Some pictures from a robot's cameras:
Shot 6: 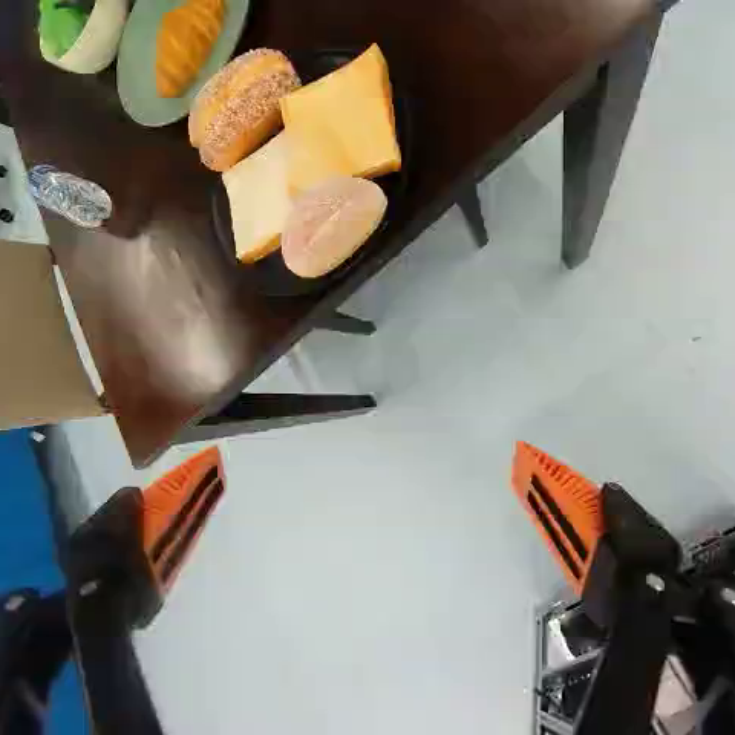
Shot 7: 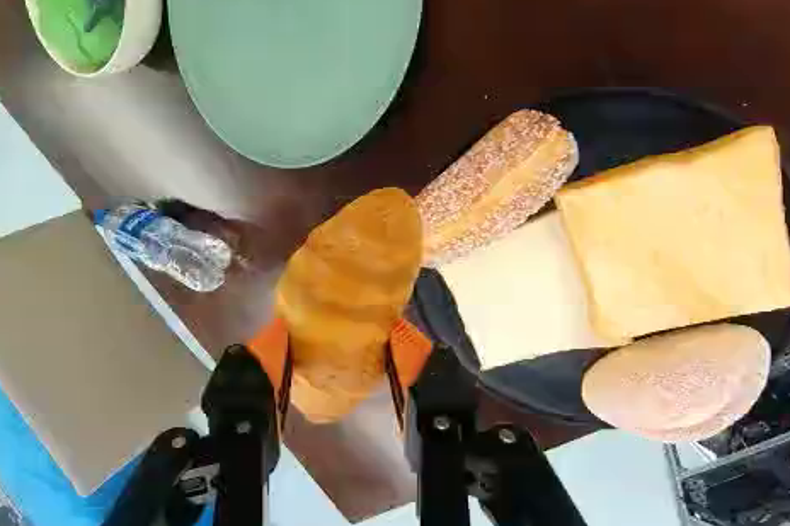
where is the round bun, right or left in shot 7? Right.
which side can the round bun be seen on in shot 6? Left.
